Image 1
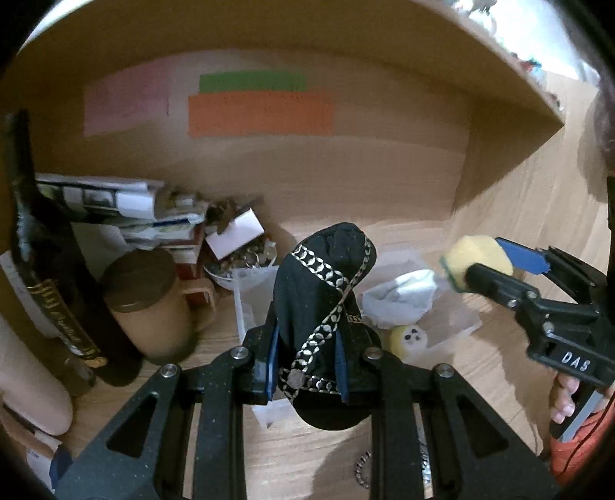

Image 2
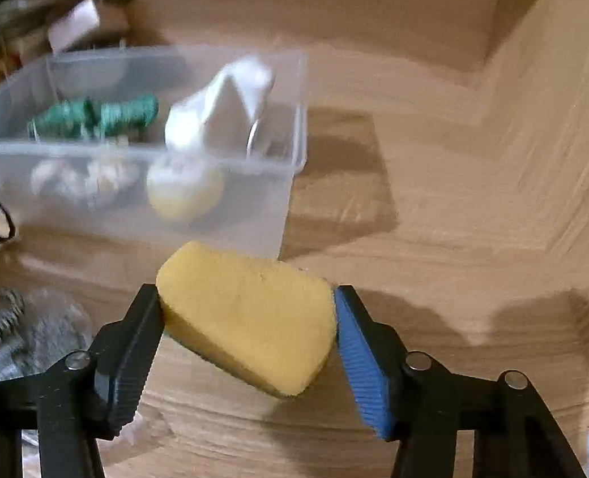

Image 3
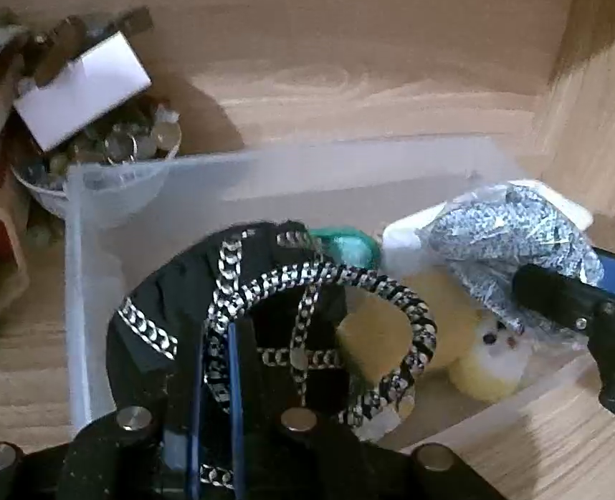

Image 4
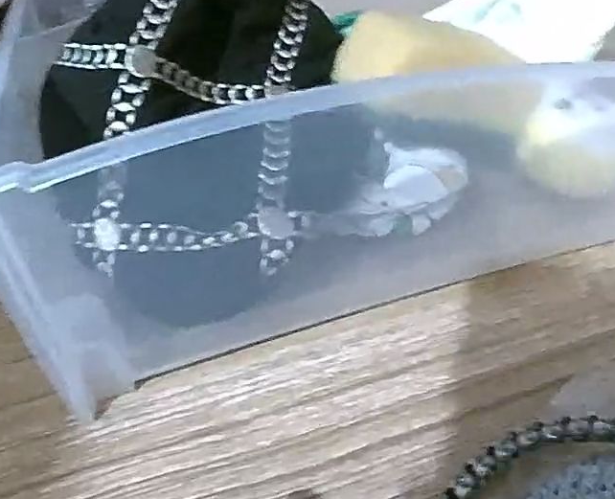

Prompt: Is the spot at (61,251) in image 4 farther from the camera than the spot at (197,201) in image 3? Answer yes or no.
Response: No

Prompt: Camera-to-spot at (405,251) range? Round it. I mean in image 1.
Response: 13 in

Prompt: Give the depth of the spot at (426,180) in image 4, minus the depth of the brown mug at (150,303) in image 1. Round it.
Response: -1 in

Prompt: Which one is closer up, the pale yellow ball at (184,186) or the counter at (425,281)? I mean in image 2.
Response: The pale yellow ball

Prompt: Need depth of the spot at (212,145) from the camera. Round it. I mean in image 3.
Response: 13 in

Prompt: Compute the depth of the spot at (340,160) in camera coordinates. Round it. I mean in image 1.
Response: 14 in

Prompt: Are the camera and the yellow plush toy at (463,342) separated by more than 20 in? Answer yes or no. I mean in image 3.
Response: No

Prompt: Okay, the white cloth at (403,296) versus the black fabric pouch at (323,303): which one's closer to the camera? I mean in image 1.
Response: The black fabric pouch

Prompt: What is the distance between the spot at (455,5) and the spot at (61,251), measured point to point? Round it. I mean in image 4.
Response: 8 in

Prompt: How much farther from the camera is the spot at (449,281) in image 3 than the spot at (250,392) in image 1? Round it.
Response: 6 in

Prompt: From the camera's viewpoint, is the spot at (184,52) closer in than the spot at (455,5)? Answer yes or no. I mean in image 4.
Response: Yes

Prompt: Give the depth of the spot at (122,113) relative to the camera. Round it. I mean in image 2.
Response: 9 in

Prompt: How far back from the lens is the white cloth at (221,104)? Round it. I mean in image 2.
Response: 7 in

